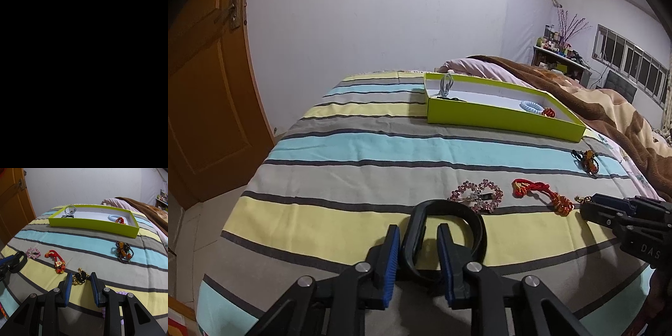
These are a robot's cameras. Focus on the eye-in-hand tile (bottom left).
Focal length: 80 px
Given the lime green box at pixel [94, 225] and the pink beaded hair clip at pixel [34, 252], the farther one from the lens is the lime green box.
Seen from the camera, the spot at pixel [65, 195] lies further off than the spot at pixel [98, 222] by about 79.0 cm.
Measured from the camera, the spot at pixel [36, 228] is 26.7 cm away.
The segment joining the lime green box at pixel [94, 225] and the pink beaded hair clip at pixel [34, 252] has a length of 17.1 cm.
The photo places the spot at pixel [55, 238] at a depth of 20.5 cm.
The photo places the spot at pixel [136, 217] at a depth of 26.9 cm.
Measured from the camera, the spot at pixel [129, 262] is 13.7 cm away.
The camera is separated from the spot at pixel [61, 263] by 14.1 cm.
